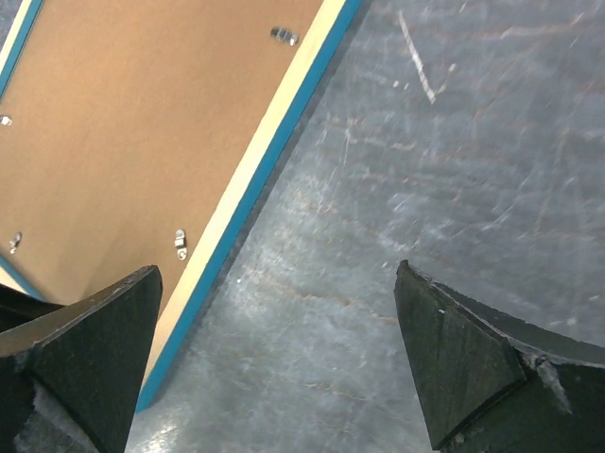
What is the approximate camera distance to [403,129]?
0.269m

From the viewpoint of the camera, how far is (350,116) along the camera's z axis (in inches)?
11.13

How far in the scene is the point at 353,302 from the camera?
0.883 feet

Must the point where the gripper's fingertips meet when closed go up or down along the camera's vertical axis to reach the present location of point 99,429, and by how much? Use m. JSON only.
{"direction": "down", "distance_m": 0.032}

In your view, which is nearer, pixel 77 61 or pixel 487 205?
pixel 487 205

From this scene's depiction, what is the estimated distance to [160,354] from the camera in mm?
298

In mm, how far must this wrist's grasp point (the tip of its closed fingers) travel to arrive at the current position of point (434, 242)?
140

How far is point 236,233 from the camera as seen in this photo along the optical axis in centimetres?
30.0

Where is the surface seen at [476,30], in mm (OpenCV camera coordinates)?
(108, -122, 259)

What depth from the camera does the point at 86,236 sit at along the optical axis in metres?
0.348

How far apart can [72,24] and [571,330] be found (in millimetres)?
473

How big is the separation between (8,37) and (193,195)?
0.976ft

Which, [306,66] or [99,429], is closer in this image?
[99,429]

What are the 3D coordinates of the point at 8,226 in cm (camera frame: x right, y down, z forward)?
(-29.3, 0.0, 38.8)

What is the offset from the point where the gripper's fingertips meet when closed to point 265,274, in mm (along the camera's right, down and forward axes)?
(-18, 17, 144)

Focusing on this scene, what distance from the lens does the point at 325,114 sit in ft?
0.949

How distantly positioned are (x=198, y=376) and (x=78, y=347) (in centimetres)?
23.7

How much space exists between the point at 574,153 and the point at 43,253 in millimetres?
419

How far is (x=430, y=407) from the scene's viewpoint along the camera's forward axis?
11.7 cm

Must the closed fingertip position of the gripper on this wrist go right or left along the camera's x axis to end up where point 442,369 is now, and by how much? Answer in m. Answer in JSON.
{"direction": "right", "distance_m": 0.046}

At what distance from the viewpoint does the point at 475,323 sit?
93mm

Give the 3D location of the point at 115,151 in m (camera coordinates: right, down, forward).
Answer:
(-0.162, -0.065, 0.344)

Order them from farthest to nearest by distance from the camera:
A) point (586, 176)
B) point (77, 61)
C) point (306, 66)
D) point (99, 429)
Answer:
point (77, 61)
point (306, 66)
point (586, 176)
point (99, 429)

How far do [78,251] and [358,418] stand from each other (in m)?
0.269

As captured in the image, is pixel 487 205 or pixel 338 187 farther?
pixel 338 187

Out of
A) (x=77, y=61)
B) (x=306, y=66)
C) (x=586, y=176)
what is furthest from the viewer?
(x=77, y=61)
